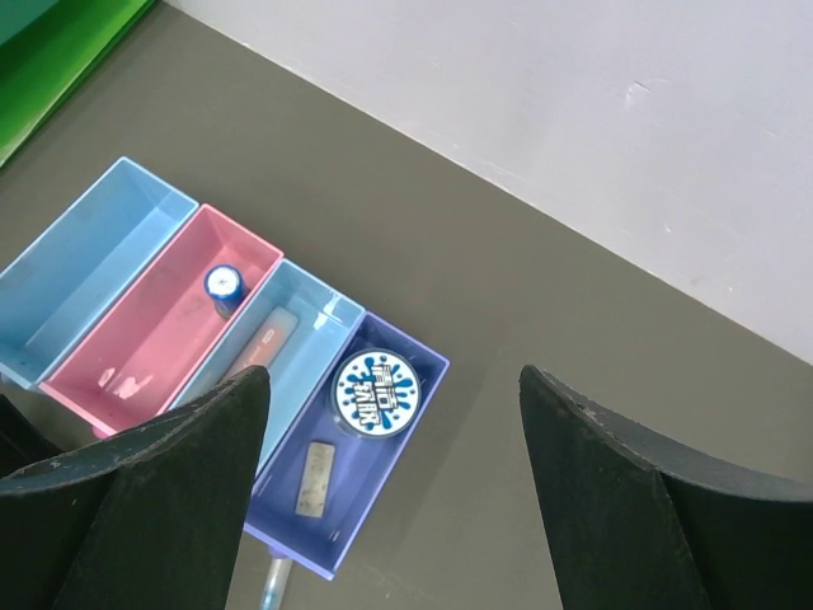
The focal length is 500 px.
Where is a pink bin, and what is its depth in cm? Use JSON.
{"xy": [125, 374], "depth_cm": 39.1}
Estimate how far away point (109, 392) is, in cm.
38.0
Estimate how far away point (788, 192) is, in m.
0.355
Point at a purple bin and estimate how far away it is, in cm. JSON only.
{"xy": [318, 543], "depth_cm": 37.3}
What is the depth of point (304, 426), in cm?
39.9
